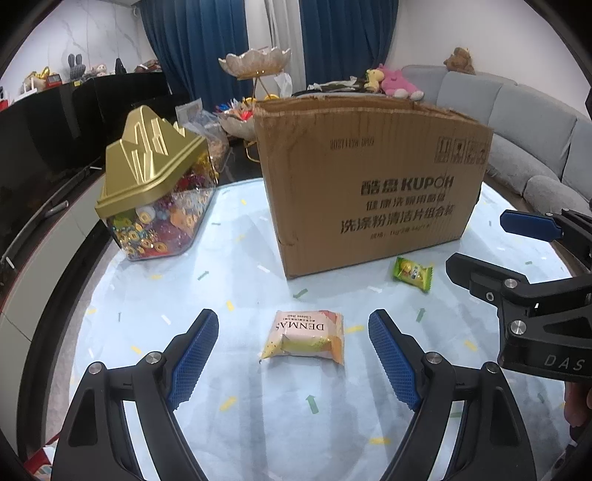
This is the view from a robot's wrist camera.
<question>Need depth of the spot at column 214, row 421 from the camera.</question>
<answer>The spot at column 214, row 421 sits about 4.9 inches away.</answer>
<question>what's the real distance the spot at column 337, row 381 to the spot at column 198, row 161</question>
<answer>Estimated: 13.1 inches.</answer>
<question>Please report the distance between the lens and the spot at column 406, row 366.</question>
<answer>The camera is 2.7 inches from the spot at column 406, row 366.</answer>
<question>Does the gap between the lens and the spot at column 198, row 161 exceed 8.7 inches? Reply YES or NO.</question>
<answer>YES</answer>
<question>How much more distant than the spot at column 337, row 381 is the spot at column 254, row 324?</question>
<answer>Close to 1.7 inches.</answer>
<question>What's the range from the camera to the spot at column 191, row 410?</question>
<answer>5.1 inches from the camera.</answer>
